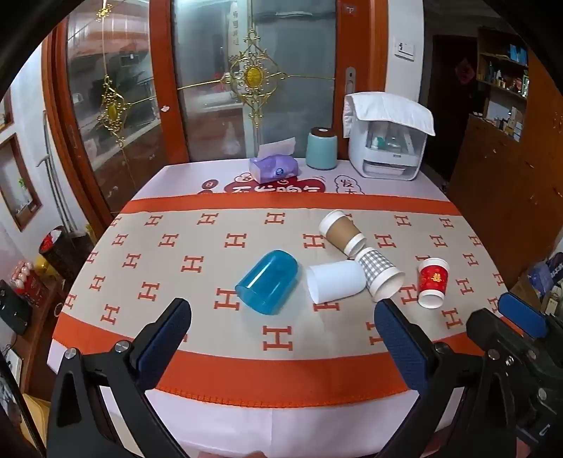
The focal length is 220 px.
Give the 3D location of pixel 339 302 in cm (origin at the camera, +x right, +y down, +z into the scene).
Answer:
(10.4, 11.1, 35.8)

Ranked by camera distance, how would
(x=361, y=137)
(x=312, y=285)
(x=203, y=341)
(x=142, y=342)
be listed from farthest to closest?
(x=361, y=137) > (x=312, y=285) > (x=203, y=341) > (x=142, y=342)

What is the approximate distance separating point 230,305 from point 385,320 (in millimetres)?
305

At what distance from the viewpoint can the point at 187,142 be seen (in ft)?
2.56

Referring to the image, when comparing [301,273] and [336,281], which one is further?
[301,273]

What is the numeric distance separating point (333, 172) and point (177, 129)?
630mm

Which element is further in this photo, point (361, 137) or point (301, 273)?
point (361, 137)

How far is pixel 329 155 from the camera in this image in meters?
0.69

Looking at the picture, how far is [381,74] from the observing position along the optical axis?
1.800 feet

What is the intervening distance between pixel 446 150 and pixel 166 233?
3.12m

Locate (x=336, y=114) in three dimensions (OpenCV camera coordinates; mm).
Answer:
(210, -466, 696)

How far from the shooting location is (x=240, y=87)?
0.64 m

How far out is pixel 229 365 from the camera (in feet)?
0.92

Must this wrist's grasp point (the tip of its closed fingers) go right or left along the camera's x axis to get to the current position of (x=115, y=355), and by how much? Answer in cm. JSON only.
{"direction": "left", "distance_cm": 6.5}

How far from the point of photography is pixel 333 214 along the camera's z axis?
16.85 inches

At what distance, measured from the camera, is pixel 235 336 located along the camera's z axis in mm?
315

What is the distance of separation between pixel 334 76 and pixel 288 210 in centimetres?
54.5

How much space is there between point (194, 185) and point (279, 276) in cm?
48.1

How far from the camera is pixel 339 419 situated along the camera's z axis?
0.21 meters

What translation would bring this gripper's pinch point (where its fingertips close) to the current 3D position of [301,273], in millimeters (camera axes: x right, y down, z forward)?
(40, 30, 276)

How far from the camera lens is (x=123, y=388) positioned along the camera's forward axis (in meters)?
0.04

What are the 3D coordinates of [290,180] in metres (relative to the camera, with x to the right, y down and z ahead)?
(0.031, -0.183, 0.663)

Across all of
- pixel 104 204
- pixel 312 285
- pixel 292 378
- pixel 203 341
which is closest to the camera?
pixel 292 378

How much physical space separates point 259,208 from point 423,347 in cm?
52.0

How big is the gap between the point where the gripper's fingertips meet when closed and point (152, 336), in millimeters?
79

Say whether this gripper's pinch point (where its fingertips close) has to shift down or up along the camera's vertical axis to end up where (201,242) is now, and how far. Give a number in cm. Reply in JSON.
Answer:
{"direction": "up", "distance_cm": 2.8}
